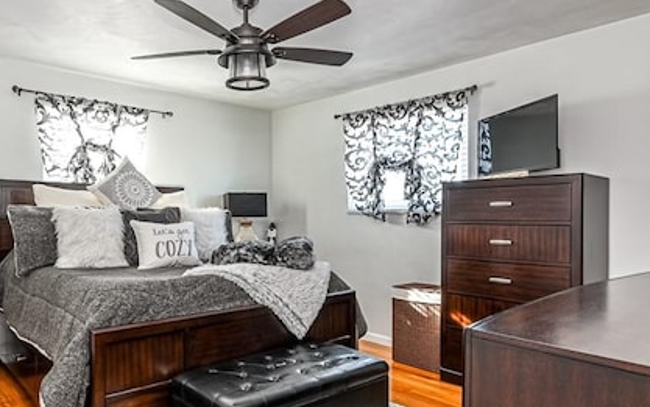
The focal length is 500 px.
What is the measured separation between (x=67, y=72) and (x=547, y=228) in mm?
3826

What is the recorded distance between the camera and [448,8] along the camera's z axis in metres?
3.18

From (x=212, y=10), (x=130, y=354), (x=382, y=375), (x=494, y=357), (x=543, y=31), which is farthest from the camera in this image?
(x=543, y=31)

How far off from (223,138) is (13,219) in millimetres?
2565

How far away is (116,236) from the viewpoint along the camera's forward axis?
3.25m

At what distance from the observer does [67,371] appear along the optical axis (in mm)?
1921

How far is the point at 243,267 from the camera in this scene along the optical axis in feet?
9.01

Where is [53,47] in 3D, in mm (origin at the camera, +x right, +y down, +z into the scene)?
(-1961, -1126, 3446)

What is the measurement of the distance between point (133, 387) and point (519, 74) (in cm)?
344

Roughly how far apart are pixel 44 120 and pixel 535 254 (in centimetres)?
379

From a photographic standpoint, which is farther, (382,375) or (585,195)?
(585,195)

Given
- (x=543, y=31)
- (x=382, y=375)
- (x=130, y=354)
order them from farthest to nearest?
(x=543, y=31) → (x=382, y=375) → (x=130, y=354)

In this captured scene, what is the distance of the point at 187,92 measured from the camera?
4854 millimetres

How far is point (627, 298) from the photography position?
1.39 metres

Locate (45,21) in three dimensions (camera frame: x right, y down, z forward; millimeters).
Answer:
(-1748, -1141, 2992)

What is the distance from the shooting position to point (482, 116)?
4.15 meters

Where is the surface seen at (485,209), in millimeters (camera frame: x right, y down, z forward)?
(1067, 54, 3550)

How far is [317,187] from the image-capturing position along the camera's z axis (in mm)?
5341

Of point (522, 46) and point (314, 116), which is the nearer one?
point (522, 46)

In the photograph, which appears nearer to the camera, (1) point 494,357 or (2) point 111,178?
(1) point 494,357

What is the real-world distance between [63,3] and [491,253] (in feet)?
10.2

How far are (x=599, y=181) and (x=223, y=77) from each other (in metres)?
2.93

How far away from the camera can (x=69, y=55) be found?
3619mm
